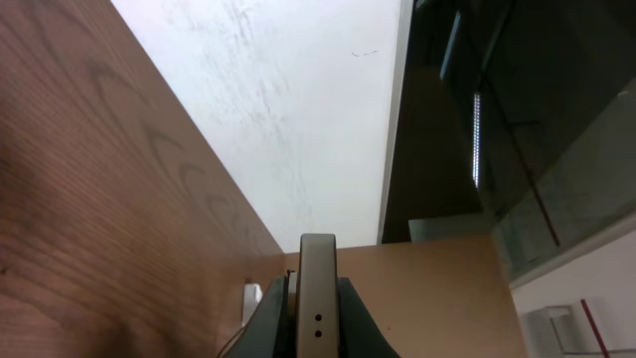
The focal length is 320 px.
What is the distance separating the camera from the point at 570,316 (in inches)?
100.77

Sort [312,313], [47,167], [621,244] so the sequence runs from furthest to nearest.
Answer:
[621,244], [47,167], [312,313]

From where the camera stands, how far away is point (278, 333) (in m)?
0.063

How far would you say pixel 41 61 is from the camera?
0.958 feet

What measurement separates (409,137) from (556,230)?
6.159 feet

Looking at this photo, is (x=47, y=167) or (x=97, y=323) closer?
(x=47, y=167)

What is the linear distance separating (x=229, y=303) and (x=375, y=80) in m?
0.532

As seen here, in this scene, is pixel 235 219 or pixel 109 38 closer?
pixel 109 38

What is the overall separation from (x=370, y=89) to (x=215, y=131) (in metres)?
0.301

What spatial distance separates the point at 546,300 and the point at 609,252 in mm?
1354

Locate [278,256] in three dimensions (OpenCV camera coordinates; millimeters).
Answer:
(-153, 283, 1194)

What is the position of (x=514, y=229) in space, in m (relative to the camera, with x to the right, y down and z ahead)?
(1.812, 0.465, 2.991)

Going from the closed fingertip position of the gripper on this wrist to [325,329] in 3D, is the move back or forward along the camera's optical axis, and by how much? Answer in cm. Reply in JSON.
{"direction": "back", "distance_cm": 2.1}

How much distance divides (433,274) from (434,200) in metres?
0.406

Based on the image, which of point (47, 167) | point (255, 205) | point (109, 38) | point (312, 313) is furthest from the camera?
point (255, 205)

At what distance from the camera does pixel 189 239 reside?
0.537 metres

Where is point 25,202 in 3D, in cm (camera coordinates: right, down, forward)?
(-24.5, 1.9, 26.6)

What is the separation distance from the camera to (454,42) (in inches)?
136.92

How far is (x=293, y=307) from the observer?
0.268 feet

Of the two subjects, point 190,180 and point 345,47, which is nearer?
point 345,47

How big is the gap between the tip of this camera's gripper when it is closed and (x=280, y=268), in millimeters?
1151

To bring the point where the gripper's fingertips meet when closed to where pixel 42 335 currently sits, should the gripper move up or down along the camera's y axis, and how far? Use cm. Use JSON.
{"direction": "down", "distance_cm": 9.8}

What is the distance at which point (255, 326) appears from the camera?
65mm

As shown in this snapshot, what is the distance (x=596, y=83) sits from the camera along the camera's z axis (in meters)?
2.156

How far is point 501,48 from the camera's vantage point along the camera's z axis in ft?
9.647

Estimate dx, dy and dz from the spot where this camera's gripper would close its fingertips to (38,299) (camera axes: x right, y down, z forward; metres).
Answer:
(-0.236, 0.068, 0.174)

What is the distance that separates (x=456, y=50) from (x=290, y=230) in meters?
3.300
